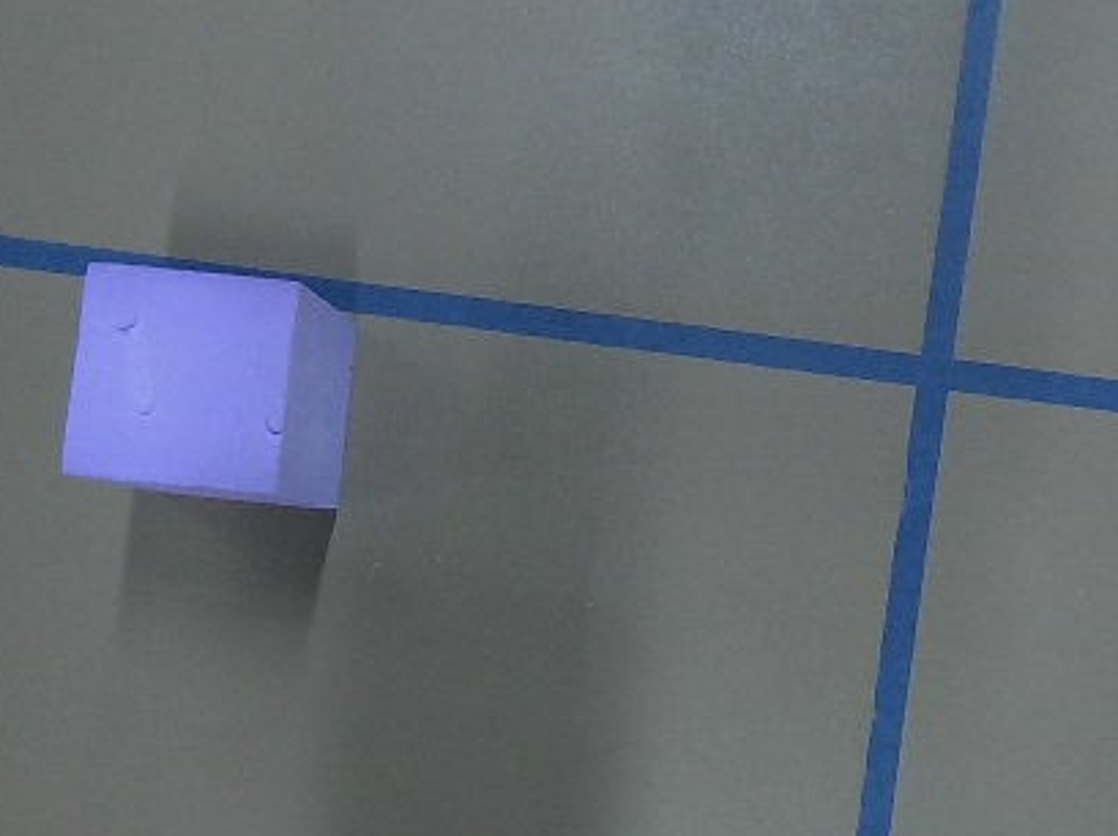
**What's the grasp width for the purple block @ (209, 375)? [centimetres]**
About 7.9 centimetres

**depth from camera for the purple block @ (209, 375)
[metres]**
About 0.347 metres

